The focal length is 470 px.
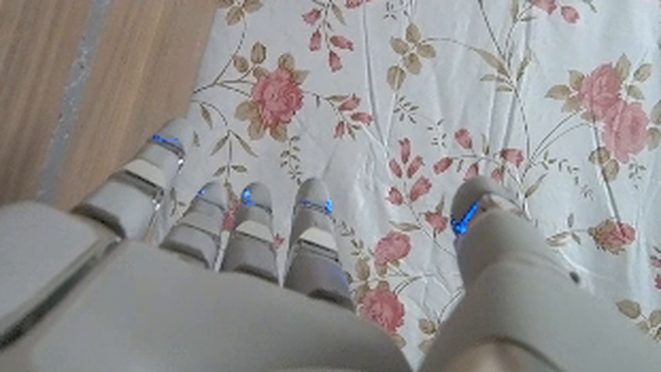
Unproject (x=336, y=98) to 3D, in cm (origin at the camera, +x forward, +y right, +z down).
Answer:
(52.4, 0.4, -9.0)

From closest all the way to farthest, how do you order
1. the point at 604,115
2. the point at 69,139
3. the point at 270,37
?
the point at 69,139 < the point at 270,37 < the point at 604,115

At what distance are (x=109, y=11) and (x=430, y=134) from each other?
378 mm

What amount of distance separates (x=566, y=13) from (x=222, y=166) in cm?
41.6

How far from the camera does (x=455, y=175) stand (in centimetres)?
54.3

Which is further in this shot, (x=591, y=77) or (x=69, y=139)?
(x=591, y=77)

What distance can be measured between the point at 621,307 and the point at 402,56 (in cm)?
35.2

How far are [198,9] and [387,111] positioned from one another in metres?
0.227

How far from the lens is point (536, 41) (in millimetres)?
552

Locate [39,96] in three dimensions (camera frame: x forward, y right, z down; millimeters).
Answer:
(190, -126, -36)

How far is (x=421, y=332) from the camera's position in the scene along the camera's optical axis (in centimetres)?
53.8

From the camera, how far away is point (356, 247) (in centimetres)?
52.6

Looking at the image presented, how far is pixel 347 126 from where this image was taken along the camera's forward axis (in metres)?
0.526

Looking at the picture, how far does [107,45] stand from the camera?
0.805 feet

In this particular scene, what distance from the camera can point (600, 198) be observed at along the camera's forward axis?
1.842 feet

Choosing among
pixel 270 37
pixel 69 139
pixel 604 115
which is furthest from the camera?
pixel 604 115

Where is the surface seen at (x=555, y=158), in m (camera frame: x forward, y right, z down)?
(0.555, 0.246, -0.030)

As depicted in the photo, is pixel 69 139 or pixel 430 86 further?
pixel 430 86

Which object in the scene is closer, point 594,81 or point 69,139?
point 69,139

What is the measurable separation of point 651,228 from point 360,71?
14.20 inches

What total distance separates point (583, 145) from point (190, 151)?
0.436 meters

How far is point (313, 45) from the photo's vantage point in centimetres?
52.0

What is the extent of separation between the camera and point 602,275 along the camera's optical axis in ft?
1.849
